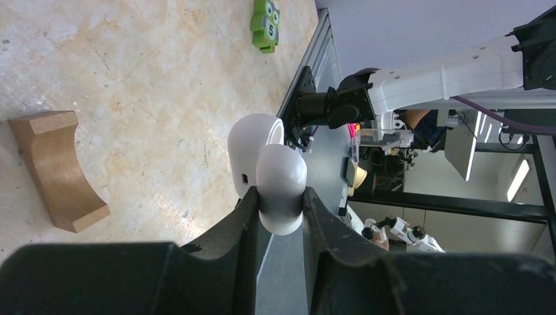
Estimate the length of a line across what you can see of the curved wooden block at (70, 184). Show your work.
Physical size ~ 7.6 cm
Edge pixels: (39, 113), (89, 226)
Apparent size = sqrt((89 - 39)**2 + (226 - 113)**2) = 124 px
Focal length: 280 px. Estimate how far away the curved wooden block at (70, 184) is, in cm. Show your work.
Depth = focal length * physical size / apparent size = 280 * 7.6 / 124 = 17.2 cm
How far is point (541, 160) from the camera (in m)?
3.948
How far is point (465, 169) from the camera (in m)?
1.051
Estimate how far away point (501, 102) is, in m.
0.757
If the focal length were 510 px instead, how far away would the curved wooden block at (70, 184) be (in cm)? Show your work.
Depth = focal length * physical size / apparent size = 510 * 7.6 / 124 = 31.3 cm
